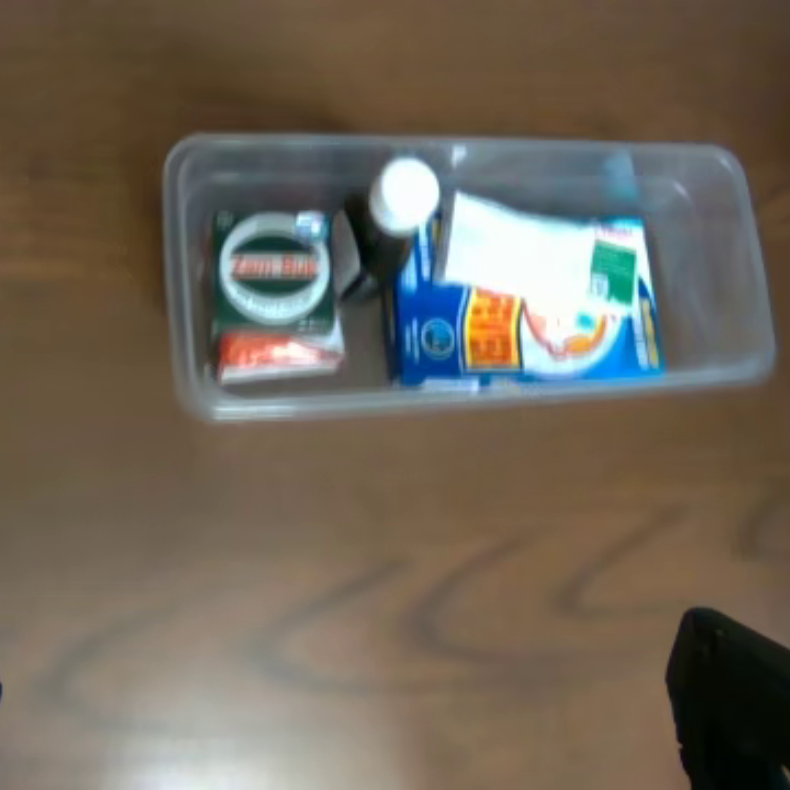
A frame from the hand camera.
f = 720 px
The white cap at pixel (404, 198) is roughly 3.4 cm across.
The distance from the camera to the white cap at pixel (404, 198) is 33.6 cm.
